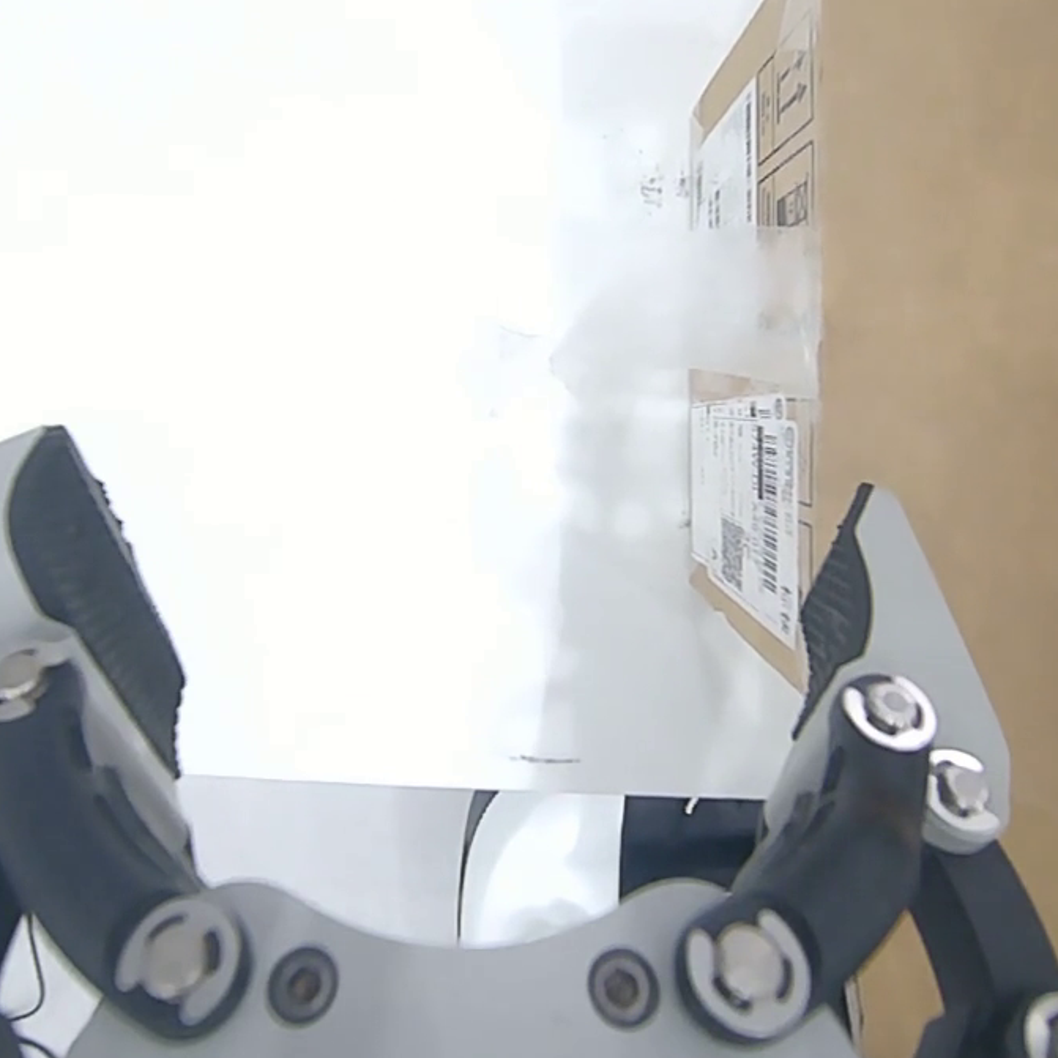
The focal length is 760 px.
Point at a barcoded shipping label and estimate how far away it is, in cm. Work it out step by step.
Location: (745, 445)
Edge pixels: (745, 398), (745, 609)
Apparent size = 609 - 398 = 211 px
Physical size ~ 8.3 cm
Distance from the camera = focal length * physical size / apparent size = 760 * 8.3 / 211 = 29.9 cm
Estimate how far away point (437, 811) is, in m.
1.008
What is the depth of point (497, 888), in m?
0.699
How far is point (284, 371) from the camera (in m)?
0.387
